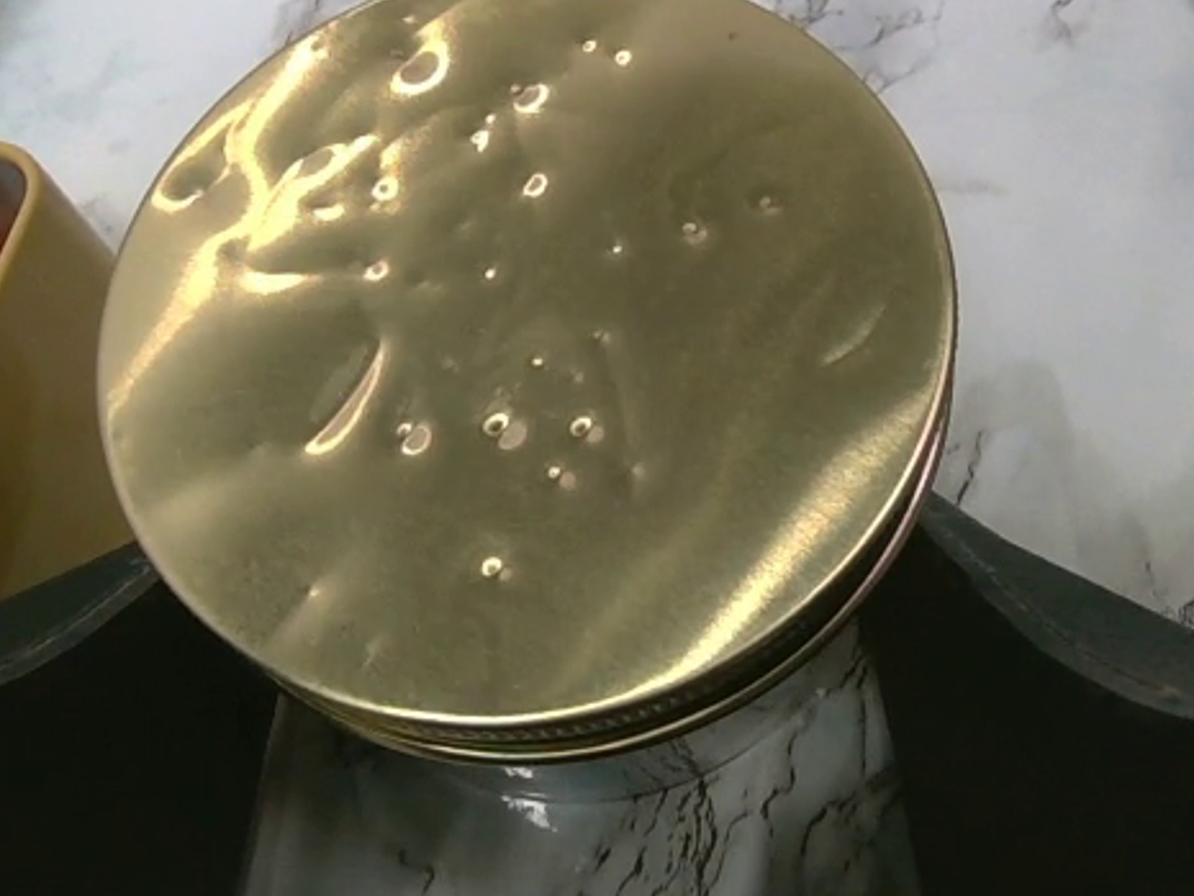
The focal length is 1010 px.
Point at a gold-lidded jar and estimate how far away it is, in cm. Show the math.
Pixel: (532, 322)
Opposite edges: (282, 683), (788, 23)
Apparent size = √((788 - 282)² + (683 - 23)²) = 832 px
Physical size ≈ 7.6 cm
Distance = focal length × physical size / apparent size = 1010 × 7.6 / 832 = 9.2 cm
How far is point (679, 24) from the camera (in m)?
0.102
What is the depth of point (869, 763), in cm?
13.5
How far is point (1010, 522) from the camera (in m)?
0.151
